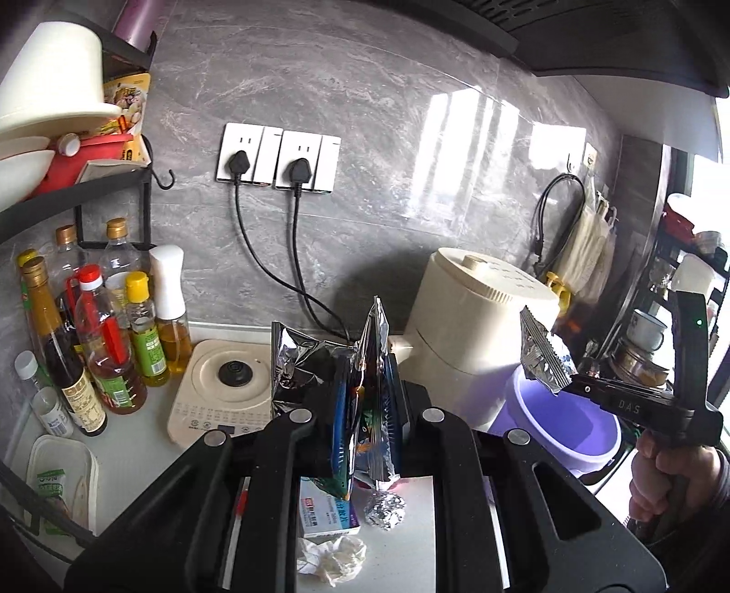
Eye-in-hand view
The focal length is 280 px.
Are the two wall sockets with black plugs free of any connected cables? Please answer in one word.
No
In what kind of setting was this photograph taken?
A kitchen countertop area
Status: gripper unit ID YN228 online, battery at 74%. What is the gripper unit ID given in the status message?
YN228
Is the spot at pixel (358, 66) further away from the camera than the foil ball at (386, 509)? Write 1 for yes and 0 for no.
1
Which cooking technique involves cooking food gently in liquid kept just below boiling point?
Simmering
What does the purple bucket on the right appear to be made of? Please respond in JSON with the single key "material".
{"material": "plastic"}
